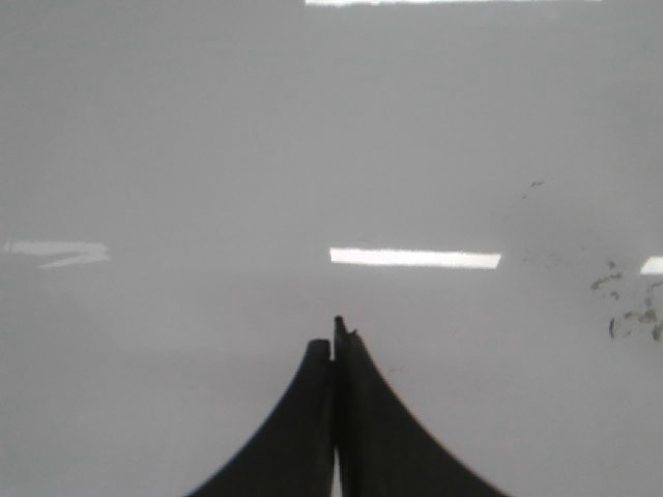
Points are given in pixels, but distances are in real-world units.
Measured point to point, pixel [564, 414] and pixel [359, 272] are 6.9 in apart.
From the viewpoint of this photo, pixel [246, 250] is 15.5 in away.
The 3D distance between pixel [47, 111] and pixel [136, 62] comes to 3.2 in.
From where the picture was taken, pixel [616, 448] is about 14.2 in away.
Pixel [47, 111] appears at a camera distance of 16.1 in.
